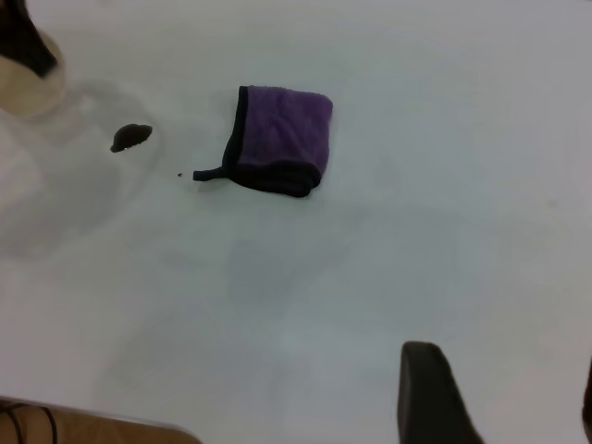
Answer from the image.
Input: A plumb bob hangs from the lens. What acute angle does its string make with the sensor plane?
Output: Around 59°
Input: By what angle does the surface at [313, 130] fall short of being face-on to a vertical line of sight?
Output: Around 24°
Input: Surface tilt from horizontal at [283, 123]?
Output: Around 4°
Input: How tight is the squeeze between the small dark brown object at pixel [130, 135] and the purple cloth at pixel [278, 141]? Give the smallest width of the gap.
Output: Around 3 inches
